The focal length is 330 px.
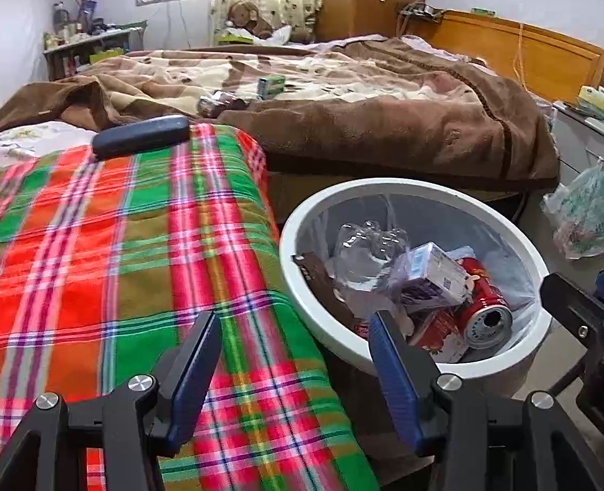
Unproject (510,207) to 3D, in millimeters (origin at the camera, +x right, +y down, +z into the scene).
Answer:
(655, -113, 895)

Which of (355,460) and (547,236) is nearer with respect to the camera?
(355,460)

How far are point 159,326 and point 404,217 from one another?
278 millimetres

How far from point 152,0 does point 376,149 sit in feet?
8.286

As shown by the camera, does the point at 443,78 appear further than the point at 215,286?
Yes

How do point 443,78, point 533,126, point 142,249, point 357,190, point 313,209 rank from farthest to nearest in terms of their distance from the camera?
point 443,78 → point 533,126 → point 357,190 → point 313,209 → point 142,249

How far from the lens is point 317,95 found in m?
0.883

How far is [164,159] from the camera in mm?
381

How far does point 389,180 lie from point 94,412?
13.37 inches

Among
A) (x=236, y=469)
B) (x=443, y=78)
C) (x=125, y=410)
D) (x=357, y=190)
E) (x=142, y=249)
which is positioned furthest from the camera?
(x=443, y=78)

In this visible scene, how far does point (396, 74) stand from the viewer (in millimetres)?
1204

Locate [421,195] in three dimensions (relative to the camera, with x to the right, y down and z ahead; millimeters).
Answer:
(132, -54, 349)

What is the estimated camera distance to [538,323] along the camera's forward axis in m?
0.196

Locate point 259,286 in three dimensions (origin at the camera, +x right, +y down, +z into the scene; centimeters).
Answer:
(-2.9, 2.8, 22.6)

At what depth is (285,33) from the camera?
217.6cm

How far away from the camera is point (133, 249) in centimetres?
25.1

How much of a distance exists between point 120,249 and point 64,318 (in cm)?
7.9

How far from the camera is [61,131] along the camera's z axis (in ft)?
2.171

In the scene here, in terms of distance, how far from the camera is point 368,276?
1.070ft

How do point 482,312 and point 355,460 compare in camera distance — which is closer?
point 355,460

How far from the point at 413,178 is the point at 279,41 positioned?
195.1 cm

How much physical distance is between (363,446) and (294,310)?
13.6 centimetres

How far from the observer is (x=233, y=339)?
0.196 m
